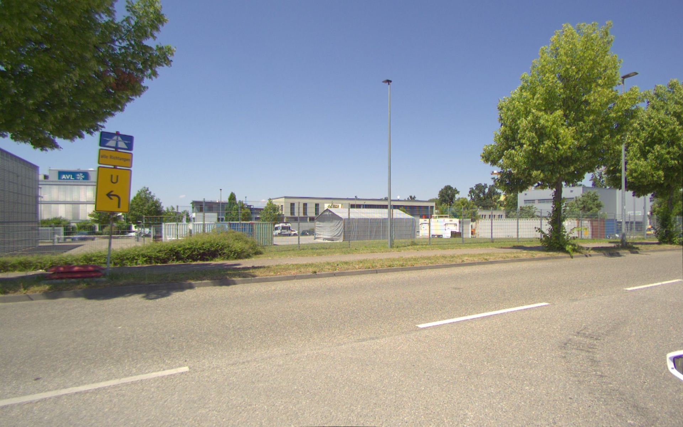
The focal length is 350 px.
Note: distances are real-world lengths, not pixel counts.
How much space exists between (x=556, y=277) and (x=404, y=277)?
3803mm

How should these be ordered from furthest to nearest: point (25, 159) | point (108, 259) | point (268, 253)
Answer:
1. point (25, 159)
2. point (268, 253)
3. point (108, 259)

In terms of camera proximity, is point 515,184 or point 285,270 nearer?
point 285,270

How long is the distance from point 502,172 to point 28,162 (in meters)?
47.6

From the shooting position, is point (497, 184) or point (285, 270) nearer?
point (285, 270)

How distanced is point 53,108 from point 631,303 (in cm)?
1075

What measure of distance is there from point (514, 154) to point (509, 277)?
700 centimetres

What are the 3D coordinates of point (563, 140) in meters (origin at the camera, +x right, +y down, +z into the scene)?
(8.19, -2.72, 13.07)

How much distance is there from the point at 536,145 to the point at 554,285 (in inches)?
272

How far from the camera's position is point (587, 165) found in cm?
1580

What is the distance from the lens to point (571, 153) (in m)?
14.0

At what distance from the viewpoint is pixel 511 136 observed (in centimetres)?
1536

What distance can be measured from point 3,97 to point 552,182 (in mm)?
17140

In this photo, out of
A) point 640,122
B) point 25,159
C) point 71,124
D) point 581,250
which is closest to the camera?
point 71,124

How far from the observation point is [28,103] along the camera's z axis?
20.7ft

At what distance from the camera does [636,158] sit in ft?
60.9

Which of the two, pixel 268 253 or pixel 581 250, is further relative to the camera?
pixel 581 250

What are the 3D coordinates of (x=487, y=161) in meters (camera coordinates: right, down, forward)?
(6.71, -2.46, 16.36)

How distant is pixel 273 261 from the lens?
9.76 meters

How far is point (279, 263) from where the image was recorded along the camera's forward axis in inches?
348

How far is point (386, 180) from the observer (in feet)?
53.7

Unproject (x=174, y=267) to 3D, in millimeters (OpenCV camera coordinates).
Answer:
(-4107, 1190, 8488)

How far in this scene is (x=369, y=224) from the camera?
46217 mm
